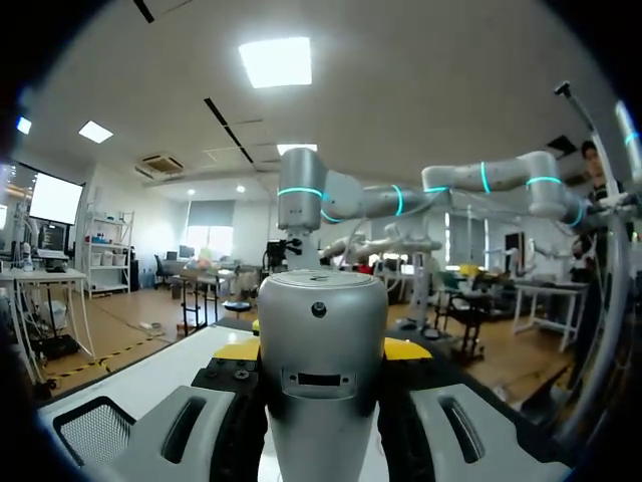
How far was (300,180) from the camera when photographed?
42.4 cm

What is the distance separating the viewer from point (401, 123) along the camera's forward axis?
212.5 cm

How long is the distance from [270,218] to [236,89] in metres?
3.394

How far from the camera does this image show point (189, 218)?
460.1 centimetres

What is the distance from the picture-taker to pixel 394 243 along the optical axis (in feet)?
4.797

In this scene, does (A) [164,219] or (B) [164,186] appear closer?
(B) [164,186]

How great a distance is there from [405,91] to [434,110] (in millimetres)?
457

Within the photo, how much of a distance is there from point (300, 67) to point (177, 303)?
4052mm

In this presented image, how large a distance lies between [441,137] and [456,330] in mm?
2634

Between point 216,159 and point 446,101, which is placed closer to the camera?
point 446,101

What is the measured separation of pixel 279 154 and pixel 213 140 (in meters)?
1.106

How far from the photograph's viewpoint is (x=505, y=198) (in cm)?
347.7

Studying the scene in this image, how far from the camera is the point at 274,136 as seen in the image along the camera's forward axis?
2.594 metres

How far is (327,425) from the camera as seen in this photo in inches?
2.45

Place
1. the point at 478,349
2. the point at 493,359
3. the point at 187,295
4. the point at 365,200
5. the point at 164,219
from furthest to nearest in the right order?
the point at 164,219 > the point at 187,295 > the point at 478,349 > the point at 493,359 > the point at 365,200

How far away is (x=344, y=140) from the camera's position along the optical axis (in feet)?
8.830

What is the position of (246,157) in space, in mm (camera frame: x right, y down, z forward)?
(-1345, -1540, 3179)

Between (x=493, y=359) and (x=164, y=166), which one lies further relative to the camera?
(x=164, y=166)

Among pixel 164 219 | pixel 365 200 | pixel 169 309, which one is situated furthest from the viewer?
pixel 164 219

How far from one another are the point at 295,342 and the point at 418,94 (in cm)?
238.8

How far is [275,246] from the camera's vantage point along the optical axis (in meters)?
0.429

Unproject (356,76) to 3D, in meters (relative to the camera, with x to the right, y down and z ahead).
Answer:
(0.283, -1.585, 1.477)

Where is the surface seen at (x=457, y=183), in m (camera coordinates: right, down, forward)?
(0.421, -0.208, 0.561)
